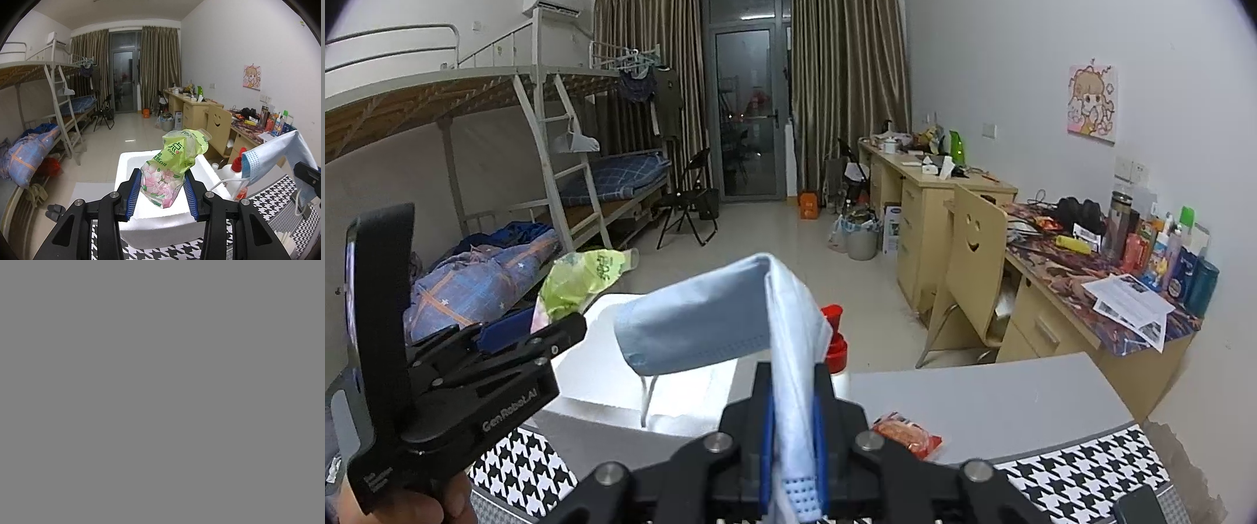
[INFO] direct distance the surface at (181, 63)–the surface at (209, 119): 2.7 m
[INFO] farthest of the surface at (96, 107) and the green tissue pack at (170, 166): the surface at (96, 107)
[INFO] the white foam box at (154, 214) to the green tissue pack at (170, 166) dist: 0.2 m
